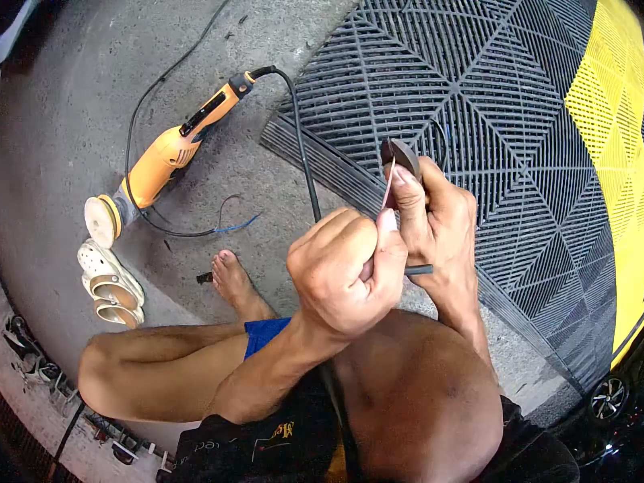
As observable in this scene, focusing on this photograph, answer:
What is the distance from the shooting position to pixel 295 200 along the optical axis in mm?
409

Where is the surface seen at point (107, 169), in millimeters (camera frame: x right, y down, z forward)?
(-518, -170, 411)

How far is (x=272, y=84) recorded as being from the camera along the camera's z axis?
328mm

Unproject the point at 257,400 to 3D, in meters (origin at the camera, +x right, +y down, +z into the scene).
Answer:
(-0.064, 0.160, 0.206)

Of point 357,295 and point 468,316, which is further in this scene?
point 468,316

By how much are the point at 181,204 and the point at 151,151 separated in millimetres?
144

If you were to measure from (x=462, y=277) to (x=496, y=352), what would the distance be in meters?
0.678

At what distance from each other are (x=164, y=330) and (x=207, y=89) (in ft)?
1.306

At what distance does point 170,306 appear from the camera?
0.567 m

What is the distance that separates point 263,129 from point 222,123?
0.077 metres

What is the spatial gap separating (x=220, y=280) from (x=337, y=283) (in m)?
0.415

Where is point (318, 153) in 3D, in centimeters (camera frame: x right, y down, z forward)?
(-0.6, -13.4, 36.3)

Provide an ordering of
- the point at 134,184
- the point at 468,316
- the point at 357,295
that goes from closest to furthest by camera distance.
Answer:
the point at 357,295 < the point at 468,316 < the point at 134,184

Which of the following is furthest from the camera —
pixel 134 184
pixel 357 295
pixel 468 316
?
pixel 134 184

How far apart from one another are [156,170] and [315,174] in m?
0.262

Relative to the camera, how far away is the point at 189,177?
0.409 m

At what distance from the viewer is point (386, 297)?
0.147 m

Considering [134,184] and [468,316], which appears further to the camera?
[134,184]

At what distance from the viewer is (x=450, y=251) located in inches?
6.42

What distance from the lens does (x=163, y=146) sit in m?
0.303

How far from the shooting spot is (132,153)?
15.46 inches

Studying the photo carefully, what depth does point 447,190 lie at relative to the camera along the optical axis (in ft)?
0.509
